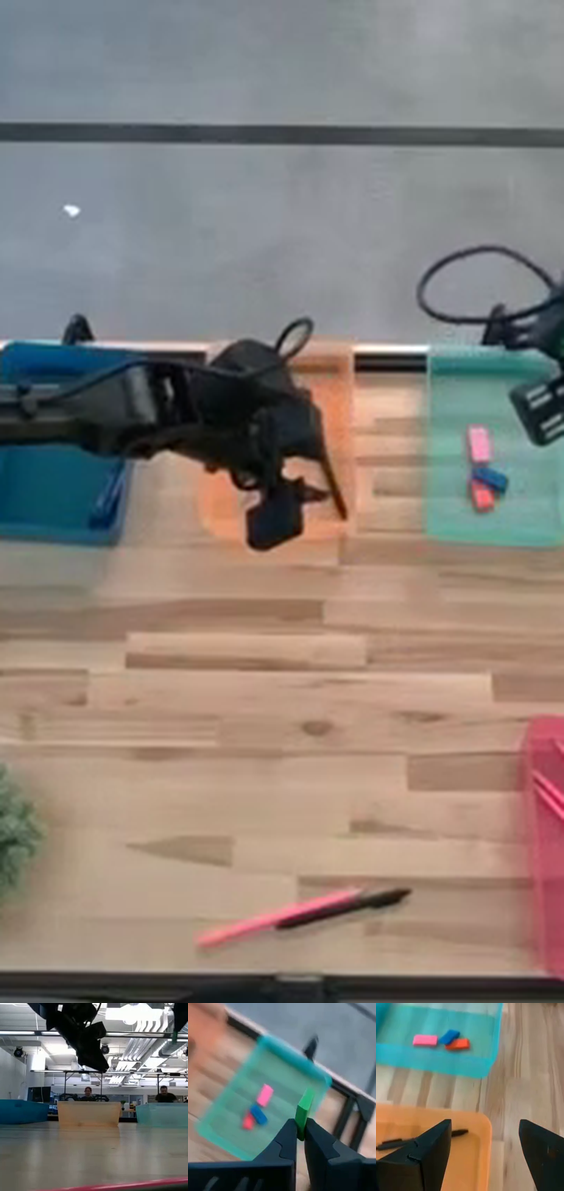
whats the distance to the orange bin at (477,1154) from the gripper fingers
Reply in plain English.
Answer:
The orange bin at (477,1154) sits 16.1 centimetres from the gripper's fingertips.
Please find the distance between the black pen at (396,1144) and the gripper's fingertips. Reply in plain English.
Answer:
The black pen at (396,1144) lies roughly 20.3 centimetres from the fingertips.
